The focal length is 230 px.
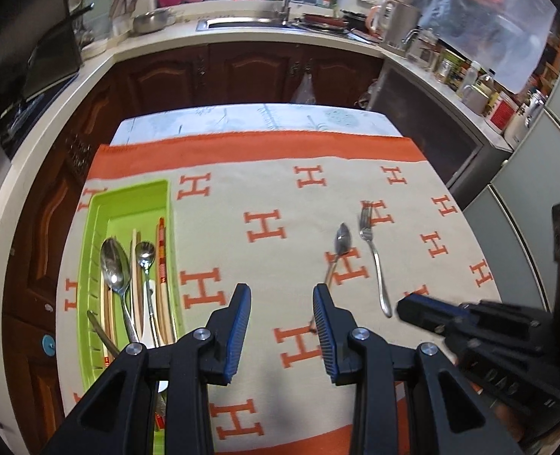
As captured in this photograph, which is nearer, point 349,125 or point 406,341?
point 406,341

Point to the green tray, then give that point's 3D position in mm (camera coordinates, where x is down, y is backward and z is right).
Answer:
[99, 212], at (-20, -243, -241)

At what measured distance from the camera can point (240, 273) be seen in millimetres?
258

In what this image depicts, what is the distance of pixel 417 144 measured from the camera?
751mm

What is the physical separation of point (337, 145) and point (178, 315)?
1.255ft

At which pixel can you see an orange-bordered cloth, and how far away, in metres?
[274, 185], 0.334 metres

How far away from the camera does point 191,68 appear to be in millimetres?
649

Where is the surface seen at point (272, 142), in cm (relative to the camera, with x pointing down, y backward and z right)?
(-14.9, -38.9, -1.2)

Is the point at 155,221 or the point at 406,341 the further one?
the point at 155,221

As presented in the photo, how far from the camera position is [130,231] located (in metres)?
0.26

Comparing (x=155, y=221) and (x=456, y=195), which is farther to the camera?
(x=456, y=195)

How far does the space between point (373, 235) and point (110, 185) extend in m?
0.41

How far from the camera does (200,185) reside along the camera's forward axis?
31.8 centimetres

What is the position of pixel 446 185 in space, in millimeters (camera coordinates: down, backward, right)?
(-148, -657, 582)

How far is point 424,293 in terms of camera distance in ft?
0.89

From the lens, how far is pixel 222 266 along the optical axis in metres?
0.26

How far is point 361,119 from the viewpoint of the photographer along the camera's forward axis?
0.51 meters

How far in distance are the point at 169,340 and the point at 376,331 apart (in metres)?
0.23

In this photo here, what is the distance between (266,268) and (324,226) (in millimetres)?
99
